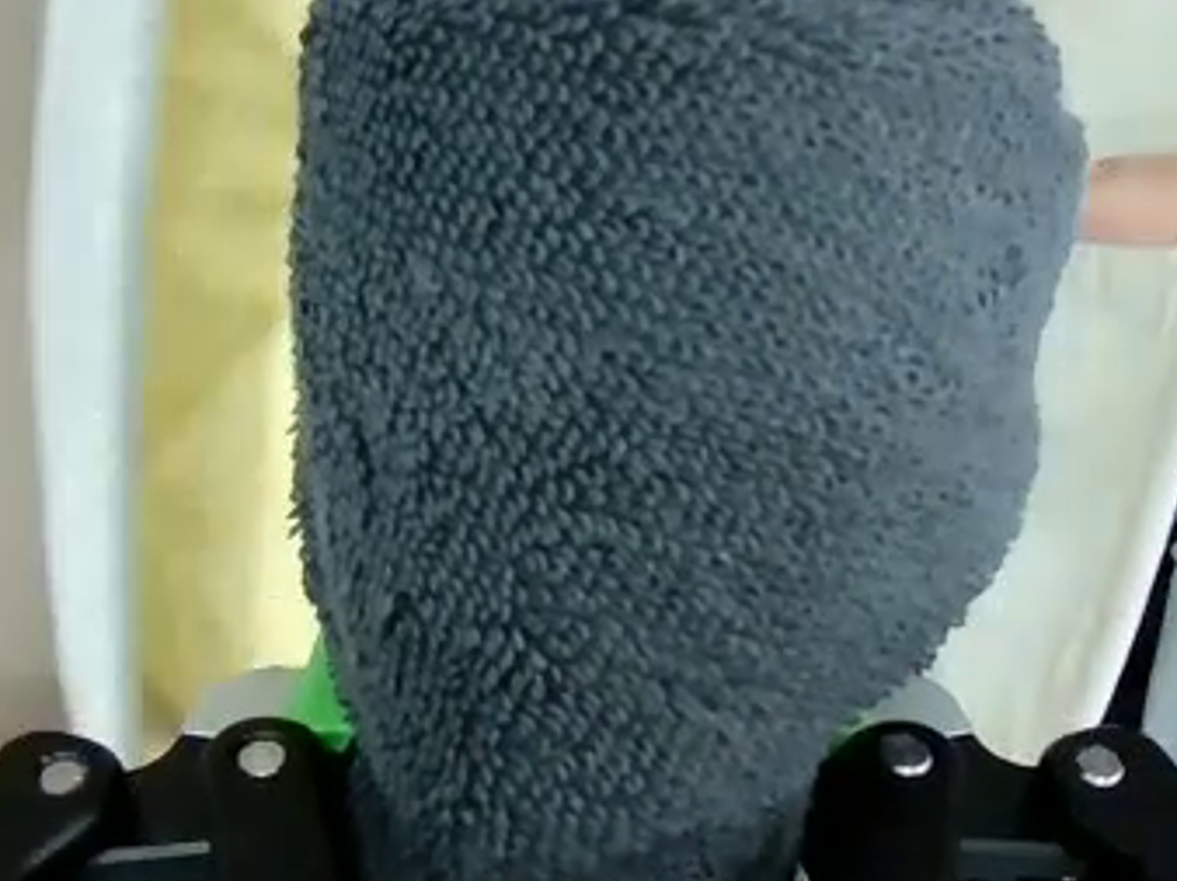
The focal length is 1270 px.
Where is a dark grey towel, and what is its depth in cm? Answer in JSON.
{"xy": [659, 440], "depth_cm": 9.3}
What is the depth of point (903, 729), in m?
0.109
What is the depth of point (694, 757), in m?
0.098
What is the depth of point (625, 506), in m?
0.094
